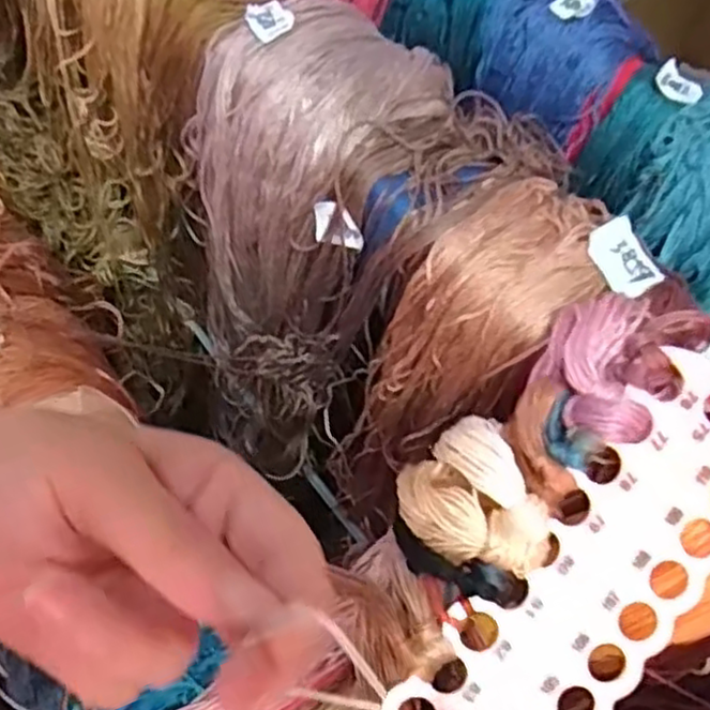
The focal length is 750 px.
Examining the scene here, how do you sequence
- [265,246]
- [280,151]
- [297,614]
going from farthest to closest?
[265,246]
[280,151]
[297,614]

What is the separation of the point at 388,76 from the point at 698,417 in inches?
6.72

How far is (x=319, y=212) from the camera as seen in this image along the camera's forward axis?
313mm

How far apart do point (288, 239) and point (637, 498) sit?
17.9 cm

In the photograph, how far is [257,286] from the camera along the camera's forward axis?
370mm

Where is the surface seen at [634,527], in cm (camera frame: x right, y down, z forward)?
(8.4, 5.3, 22.7)

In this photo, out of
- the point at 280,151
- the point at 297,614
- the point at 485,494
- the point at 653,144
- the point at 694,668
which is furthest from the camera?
the point at 653,144

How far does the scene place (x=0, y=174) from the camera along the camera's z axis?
0.447 metres

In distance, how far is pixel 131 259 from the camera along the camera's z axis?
1.607 ft

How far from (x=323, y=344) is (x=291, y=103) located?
103 millimetres

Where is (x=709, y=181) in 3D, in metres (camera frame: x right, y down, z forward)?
(0.178, -0.085, 0.405)

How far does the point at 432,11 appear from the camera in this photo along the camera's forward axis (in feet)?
1.549

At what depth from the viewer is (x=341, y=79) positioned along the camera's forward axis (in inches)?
11.77

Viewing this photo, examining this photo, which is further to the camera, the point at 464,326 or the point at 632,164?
the point at 632,164

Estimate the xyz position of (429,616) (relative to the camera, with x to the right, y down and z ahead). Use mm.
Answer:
(22, 80, 222)

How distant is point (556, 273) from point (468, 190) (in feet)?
0.159

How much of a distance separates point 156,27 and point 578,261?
20.9 cm

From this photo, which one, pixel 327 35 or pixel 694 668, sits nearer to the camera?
pixel 694 668

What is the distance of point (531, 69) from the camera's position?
44.4 cm

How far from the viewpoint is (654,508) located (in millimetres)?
229

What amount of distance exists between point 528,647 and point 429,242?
14.5 centimetres

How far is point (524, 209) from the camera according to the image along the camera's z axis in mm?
286

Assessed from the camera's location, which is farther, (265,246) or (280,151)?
(265,246)
